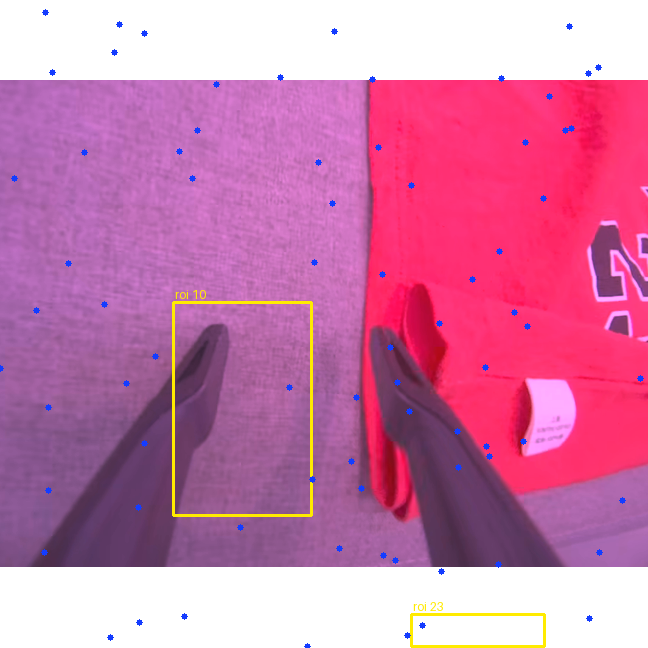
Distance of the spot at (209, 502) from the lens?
around 109 mm

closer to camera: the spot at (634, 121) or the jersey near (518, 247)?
the jersey near (518, 247)

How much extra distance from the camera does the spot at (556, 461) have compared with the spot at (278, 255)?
around 53 mm

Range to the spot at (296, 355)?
around 121 mm

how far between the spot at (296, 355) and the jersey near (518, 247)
around 115 mm

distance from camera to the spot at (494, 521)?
around 61 mm

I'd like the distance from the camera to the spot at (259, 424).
around 115 mm

